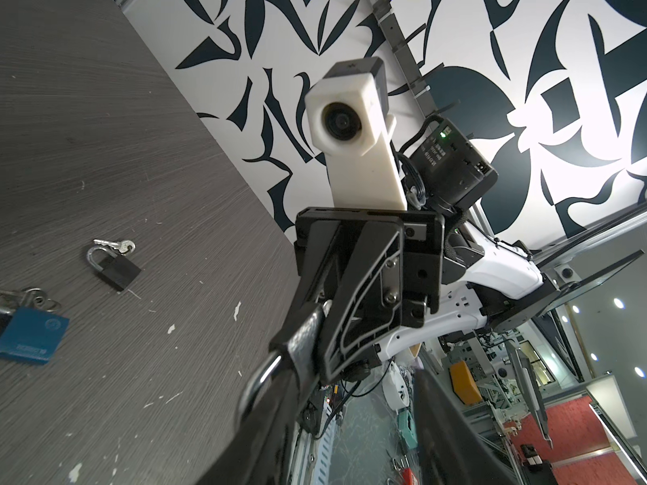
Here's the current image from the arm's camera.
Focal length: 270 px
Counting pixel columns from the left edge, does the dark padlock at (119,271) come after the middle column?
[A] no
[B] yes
[A]
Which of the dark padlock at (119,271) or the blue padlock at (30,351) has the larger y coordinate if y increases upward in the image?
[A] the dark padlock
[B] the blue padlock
[A]
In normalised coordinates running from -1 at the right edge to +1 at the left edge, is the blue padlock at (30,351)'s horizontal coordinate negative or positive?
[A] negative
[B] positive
[B]
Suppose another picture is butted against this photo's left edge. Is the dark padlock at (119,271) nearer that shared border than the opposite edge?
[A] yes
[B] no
[A]
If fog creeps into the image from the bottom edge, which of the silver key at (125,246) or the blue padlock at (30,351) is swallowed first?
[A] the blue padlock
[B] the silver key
[A]
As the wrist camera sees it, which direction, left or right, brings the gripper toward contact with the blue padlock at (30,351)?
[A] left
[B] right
[A]
